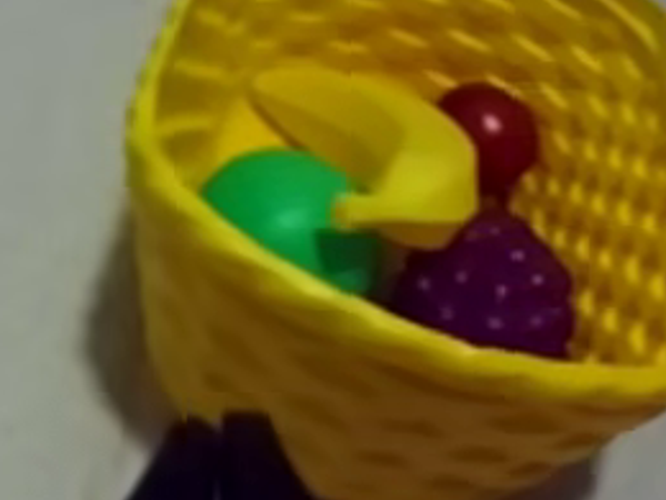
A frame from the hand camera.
The depth of the spot at column 541, row 391 is 22.2 cm.
The camera sees the spot at column 411, row 229 at a depth of 29.1 cm.
The spot at column 270, row 103 lies at roughly 39.3 cm from the camera.
The spot at column 88, row 288 lies at roughly 32.3 cm from the camera.
The picture puts the spot at column 590, row 334 at a depth of 33.0 cm.
The spot at column 183, row 398 sits 28.1 cm from the camera.
